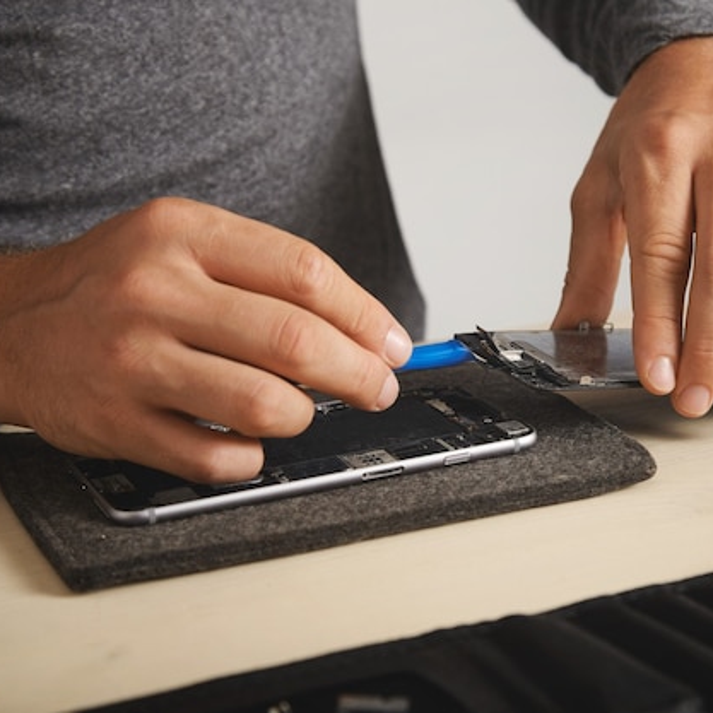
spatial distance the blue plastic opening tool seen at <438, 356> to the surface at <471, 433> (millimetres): 47
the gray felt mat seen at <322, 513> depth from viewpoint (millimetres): 591
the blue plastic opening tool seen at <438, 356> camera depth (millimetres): 677
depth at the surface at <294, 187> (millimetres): 900
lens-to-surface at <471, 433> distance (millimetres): 639
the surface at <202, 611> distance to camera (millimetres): 553
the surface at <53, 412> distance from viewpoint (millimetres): 616
